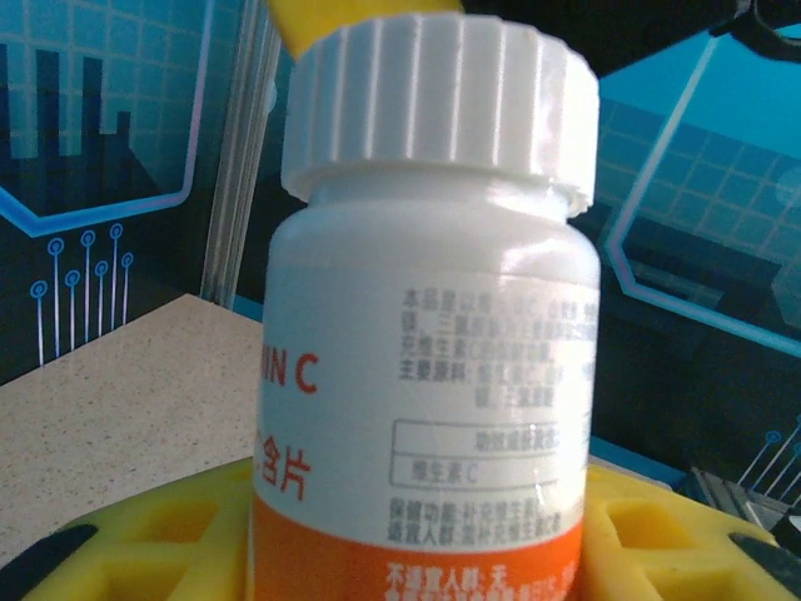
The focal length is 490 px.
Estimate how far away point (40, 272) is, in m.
0.45
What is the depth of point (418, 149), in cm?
5.2
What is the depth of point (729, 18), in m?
0.10
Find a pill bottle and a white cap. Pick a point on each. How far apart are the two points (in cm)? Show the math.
Pill bottle: pixel (432, 301), depth ≈ 5.0 cm
White cap: pixel (488, 94), depth ≈ 5.2 cm
Gap in the image plane ≈ 2.3 cm
Depth gap = 5.2 - 5.0 = 0.2 cm
Total distance = √(gap in the image plane² + depth gap²) = √(2.3² + 0.2²) = 2.3 cm
